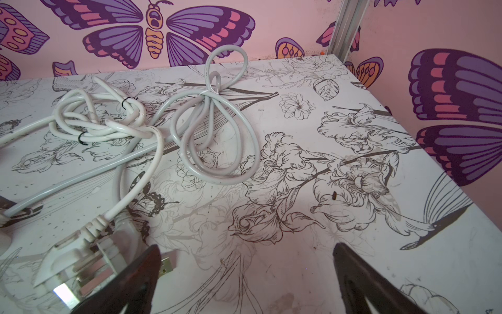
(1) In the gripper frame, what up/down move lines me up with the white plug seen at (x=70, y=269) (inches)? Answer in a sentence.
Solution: The up/down offset of the white plug seen at (x=70, y=269) from the tool axis, in the end effector's frame, is 1.6 in down.
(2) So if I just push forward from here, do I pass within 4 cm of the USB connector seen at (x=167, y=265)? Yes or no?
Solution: no
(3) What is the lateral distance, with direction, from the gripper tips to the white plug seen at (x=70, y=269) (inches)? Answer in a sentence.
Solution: I need to move sideways to line up with the white plug seen at (x=70, y=269), and the move is 5.1 in left.
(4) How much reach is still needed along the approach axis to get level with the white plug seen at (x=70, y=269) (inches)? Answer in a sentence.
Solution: Counting only the direction the gripper points, the white plug seen at (x=70, y=269) is ahead of the jaw tips by 0.7 in.
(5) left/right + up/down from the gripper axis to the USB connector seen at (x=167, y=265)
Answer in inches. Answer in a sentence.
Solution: The alignment correction needed for the USB connector seen at (x=167, y=265) in the gripper frame is 2.7 in left and 2.3 in down.
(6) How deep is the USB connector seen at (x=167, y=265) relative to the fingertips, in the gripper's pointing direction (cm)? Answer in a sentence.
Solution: The forward distance from the fingertips along the gripper's pointing direction to the USB connector seen at (x=167, y=265) is 3.2 cm.
